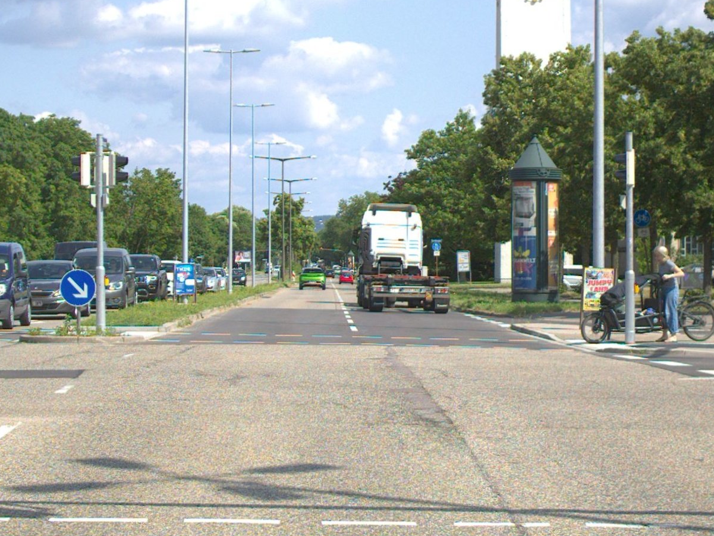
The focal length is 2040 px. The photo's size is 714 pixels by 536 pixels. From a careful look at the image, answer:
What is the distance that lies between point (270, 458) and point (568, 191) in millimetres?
51586

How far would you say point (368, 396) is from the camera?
18.8 metres

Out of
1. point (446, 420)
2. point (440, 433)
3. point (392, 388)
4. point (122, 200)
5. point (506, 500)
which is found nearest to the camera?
point (506, 500)

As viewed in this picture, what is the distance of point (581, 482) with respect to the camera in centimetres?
1267

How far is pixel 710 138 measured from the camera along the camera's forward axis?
55.0 metres

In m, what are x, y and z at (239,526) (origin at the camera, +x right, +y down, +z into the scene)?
(-0.60, 1.32, 10.48)

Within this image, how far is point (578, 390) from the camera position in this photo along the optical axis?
65.0ft

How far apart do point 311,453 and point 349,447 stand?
53 cm

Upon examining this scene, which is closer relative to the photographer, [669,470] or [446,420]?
[669,470]

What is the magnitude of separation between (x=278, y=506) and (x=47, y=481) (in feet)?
5.66

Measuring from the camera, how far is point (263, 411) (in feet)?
56.3

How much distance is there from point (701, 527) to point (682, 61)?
55.7 m

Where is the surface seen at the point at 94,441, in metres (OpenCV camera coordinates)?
(-1.88, 1.23, 14.50)

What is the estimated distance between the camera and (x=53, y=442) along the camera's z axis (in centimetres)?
1437

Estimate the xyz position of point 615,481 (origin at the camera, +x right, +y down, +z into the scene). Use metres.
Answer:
(1.58, 1.30, 12.57)

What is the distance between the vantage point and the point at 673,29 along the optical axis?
65.6 meters

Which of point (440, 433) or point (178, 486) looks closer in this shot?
point (178, 486)

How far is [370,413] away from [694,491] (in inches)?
204

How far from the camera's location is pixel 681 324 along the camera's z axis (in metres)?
34.8

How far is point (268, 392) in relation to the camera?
19147 millimetres

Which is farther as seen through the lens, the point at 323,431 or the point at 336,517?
the point at 323,431

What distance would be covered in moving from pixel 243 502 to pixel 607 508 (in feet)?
6.70

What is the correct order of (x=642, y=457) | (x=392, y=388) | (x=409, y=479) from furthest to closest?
(x=392, y=388) → (x=642, y=457) → (x=409, y=479)
